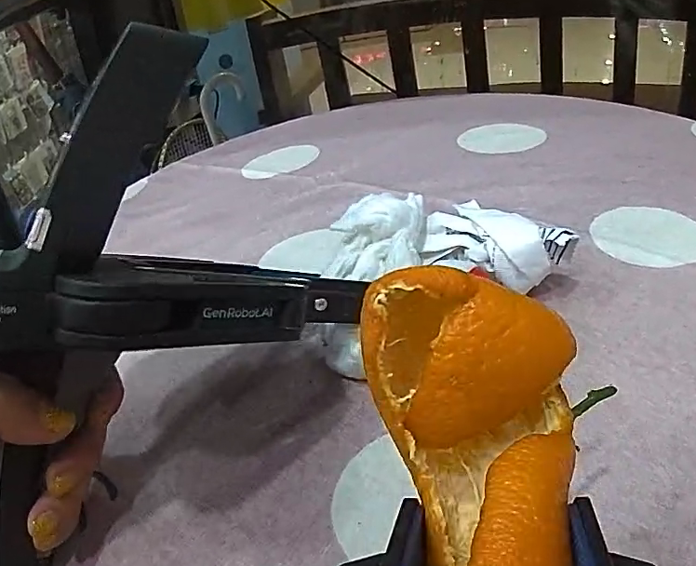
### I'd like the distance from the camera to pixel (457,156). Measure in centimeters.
Approx. 42.3 centimeters.

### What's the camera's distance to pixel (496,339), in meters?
Approx. 0.109 meters.

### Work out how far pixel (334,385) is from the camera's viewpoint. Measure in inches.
Approx. 9.7 inches.

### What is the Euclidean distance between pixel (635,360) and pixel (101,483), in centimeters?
Approx. 24.2 centimeters.

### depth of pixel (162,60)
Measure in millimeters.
Approx. 167 millimeters.

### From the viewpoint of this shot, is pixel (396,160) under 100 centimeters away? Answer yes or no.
Yes.

